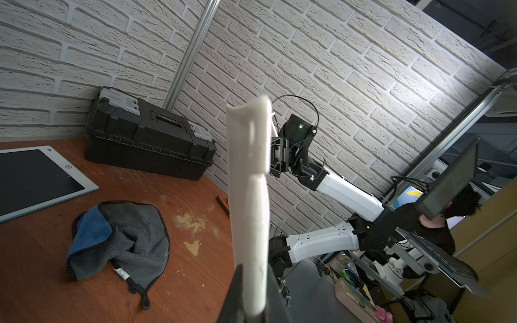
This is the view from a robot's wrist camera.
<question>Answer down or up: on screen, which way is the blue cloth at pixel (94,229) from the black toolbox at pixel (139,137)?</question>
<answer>down</answer>
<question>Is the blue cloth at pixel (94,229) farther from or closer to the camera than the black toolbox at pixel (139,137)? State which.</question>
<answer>closer</answer>
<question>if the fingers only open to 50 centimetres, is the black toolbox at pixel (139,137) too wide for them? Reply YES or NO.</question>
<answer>NO</answer>
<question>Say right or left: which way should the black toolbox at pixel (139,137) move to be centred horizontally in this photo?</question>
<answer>right</answer>
